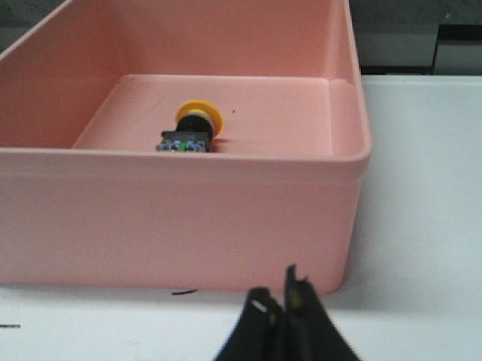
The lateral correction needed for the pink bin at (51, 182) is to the left.
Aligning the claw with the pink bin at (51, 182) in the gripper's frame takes 11.5 cm left and 2.6 cm down.
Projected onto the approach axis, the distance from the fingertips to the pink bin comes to 15.5 cm.
